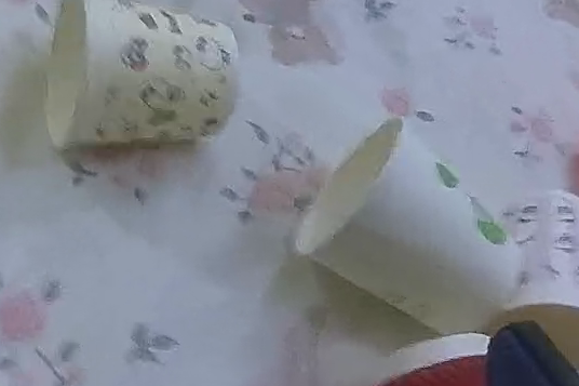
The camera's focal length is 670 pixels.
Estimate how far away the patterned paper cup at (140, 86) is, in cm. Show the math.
Physical size ~ 5.5 cm
Edge pixels: (139, 141), (143, 5)
Size in the image = sqrt((143 - 139)**2 + (141 - 5)**2) = 136 px
Depth = focal length * physical size / size in the image = 670 * 5.5 / 136 = 27.1 cm
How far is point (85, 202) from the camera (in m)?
0.276
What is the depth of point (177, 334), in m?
0.254
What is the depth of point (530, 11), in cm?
41.9
